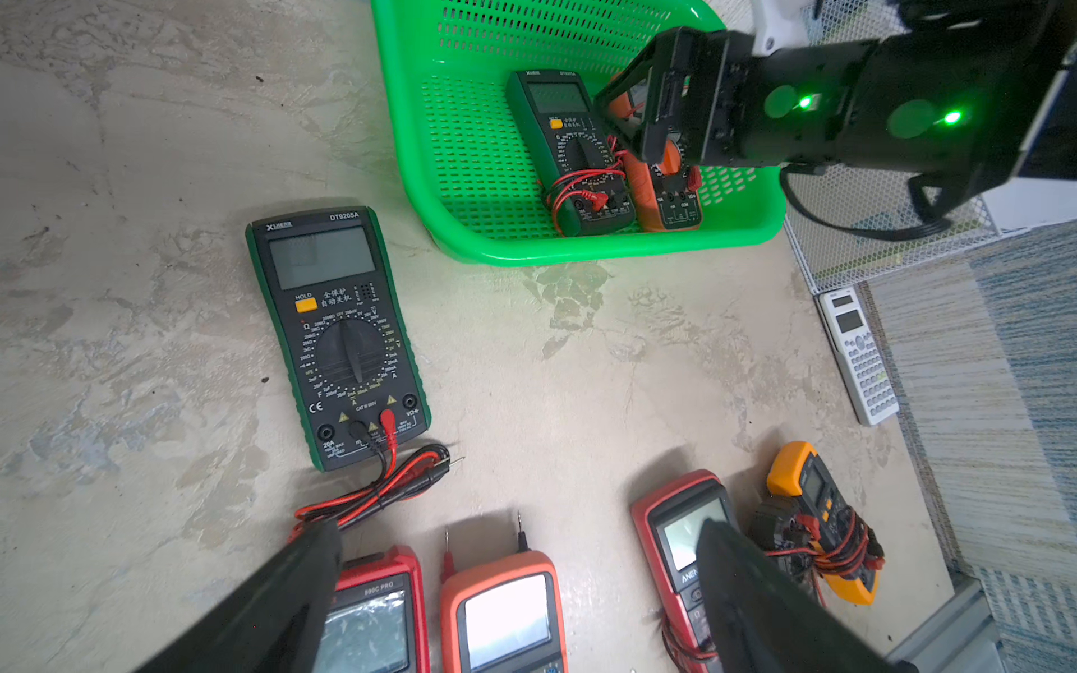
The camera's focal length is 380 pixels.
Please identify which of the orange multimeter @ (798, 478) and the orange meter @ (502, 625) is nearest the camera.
orange meter
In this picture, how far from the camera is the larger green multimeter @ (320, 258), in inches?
10.5
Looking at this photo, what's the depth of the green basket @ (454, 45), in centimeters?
34.0
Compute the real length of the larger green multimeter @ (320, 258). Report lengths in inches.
6.5
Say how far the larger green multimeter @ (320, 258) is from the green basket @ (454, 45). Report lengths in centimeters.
22.1
